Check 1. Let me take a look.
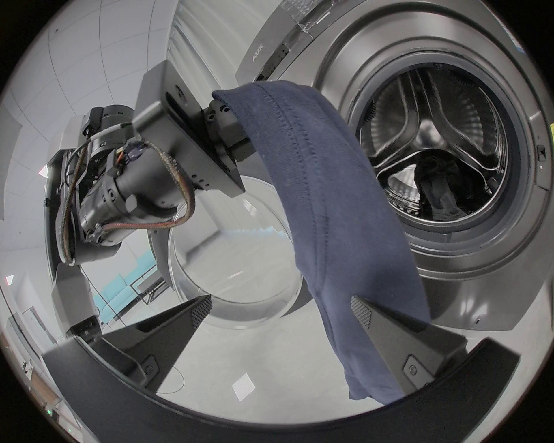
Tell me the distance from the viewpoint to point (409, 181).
39.3 cm
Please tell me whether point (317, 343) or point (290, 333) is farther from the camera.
point (290, 333)
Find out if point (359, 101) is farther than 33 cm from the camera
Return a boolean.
false
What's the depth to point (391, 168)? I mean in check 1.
41.9 cm
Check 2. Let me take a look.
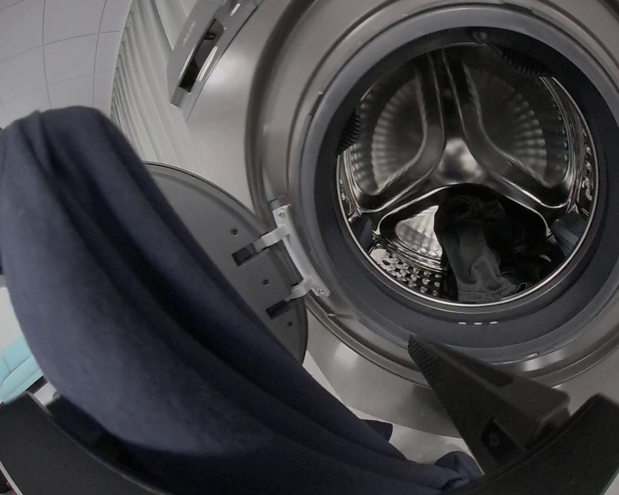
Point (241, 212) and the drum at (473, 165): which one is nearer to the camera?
point (241, 212)
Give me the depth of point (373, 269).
30.2 cm
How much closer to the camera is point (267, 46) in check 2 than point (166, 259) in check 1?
16.8 cm
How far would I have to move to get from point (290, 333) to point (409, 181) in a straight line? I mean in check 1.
74.3 cm
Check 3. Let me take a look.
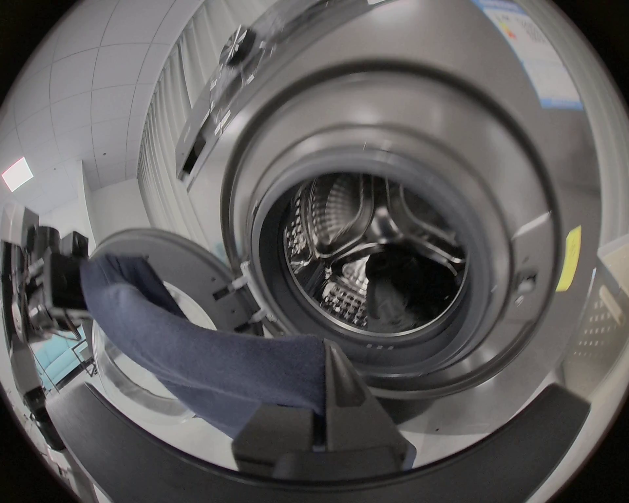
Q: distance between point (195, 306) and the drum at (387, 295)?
37.9 cm
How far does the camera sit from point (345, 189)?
45.4 cm
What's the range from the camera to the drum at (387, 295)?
33.9 cm
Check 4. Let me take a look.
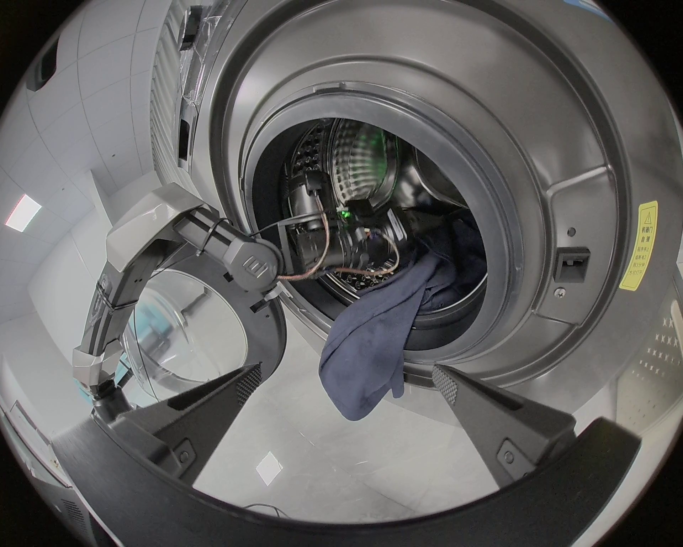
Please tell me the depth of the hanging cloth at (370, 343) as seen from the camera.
25.7 cm
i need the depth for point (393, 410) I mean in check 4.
44.1 cm
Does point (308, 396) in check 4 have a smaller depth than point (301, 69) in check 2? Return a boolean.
false
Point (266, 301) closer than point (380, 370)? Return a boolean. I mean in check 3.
false
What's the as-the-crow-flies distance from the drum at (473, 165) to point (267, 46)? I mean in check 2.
38.4 cm
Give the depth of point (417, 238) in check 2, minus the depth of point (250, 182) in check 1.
19.5 cm
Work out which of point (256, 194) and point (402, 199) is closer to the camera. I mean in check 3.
point (256, 194)
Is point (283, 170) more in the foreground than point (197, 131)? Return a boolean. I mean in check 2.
true
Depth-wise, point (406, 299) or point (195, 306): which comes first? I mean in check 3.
point (195, 306)
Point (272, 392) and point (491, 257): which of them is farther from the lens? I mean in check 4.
point (272, 392)
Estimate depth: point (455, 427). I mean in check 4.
32.5 cm
